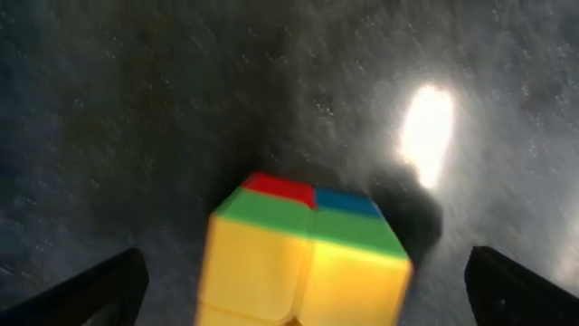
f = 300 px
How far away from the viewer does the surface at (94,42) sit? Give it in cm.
12.4 centimeters.

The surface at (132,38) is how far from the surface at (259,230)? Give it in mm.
102 millimeters.

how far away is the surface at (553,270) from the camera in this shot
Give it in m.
0.118 meters.

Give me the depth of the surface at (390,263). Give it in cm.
7.0 centimeters.

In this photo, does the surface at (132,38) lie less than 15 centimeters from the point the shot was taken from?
Yes.

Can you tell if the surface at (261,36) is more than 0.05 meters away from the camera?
Yes.

